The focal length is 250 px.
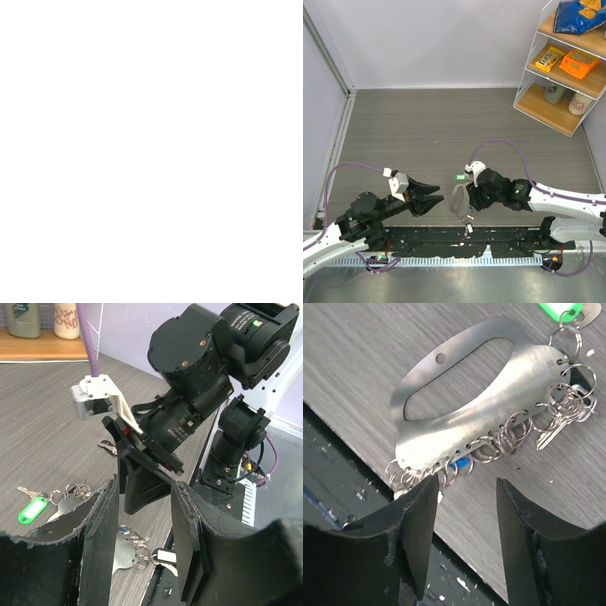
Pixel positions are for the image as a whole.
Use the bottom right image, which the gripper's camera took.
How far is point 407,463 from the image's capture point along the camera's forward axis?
21.6 centimetres

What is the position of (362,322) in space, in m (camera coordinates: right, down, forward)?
(-0.075, -0.107, 0.205)

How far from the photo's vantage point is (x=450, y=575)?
0.755 feet

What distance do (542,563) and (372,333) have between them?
0.697ft

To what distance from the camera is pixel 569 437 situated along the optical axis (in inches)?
7.05

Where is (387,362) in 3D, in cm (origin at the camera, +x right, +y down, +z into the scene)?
(-5.5, -7.5, 20.6)

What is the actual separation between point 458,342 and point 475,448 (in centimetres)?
8.2

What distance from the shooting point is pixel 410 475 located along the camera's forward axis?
22.0 cm

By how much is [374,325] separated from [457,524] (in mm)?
180

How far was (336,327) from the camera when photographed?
21.2cm

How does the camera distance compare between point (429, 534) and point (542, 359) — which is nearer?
point (429, 534)

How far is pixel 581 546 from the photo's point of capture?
0.132 ft

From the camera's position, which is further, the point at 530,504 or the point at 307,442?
the point at 307,442

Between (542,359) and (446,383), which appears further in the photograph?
(446,383)

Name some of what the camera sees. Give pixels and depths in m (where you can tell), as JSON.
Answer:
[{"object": "green-headed key", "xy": [561, 312]}, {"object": "blue tag", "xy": [462, 464], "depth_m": 0.205}, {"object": "keys", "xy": [550, 434], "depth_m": 0.182}]

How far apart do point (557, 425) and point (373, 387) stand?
153 millimetres

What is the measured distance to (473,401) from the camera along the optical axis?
7.55 inches

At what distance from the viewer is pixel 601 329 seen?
0.16 metres
